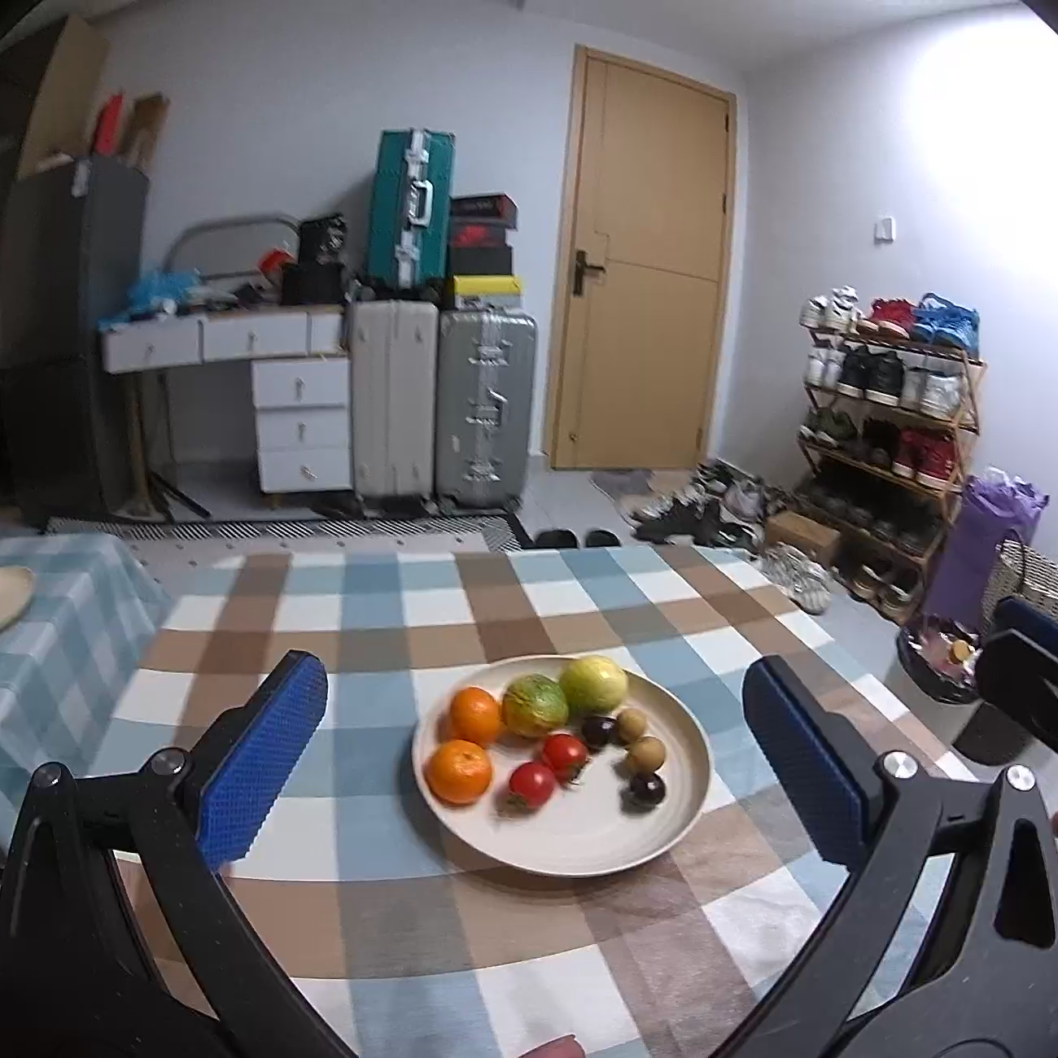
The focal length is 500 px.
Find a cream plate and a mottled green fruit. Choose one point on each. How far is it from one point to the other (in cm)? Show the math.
Cream plate: at (678, 823), depth ≈ 25.9 cm
Mottled green fruit: at (535, 705), depth ≈ 31.9 cm
Difference in the image plane ≈ 11.0 cm
Depth difference = 31.9 - 25.9 = 6.0 cm
Distance = √(difference in the image plane² + depth difference²) = √(11.0² + 6.0²) = 12.5 cm
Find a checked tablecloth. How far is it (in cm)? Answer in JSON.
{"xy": [401, 603], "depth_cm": 49.7}
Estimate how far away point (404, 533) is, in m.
1.677
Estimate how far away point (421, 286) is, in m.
1.602
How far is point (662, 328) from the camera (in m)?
2.346
